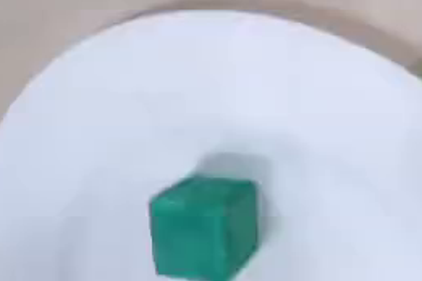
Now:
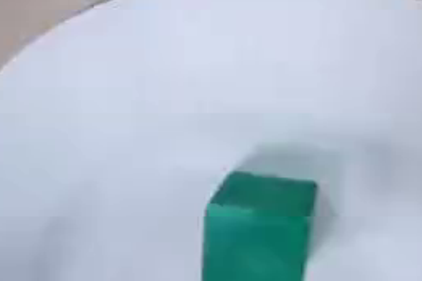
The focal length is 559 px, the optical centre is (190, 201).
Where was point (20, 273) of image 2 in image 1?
[46, 262]
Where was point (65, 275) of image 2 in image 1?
[80, 264]
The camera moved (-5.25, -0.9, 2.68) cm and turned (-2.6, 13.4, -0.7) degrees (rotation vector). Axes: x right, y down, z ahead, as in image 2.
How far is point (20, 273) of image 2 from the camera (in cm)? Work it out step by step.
Match in image 1: (46, 262)
Lens distortion: small
Corrected for the turn = (46, 262) rotated by (2.6, -13.4, 0.7) degrees = (-105, 238)
Disparity in x = -105 - 20 = -125 px
Pixels from centre = -105 - 190 = -295 px
Depth = (focal length × move right - pixels from centre × move ahead) / disparity = (559 × (-5.25) - (-295) × 2.68) / (-125) = (-2934.75 - (-790.6)) / (-125) = -2144.15 / (-125) = 17.2 cm
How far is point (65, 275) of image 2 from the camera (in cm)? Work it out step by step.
Match in image 1: (80, 264)
Lens distortion: small
Corrected for the turn = (80, 264) rotated by (2.6, -13.4, 0.7) degrees = (-65, 240)
Disparity in x = -65 - 65 = -130 px
Pixels from centre = -65 - 190 = -255 px
Depth = (focal length × move right - pixels from centre × move ahead) / disparity = (559 × (-5.25) - (-255) × 2.68) / (-130) = (-2934.75 - (-683.4)) / (-130) = -2251.35 / (-130) = 17.3 cm
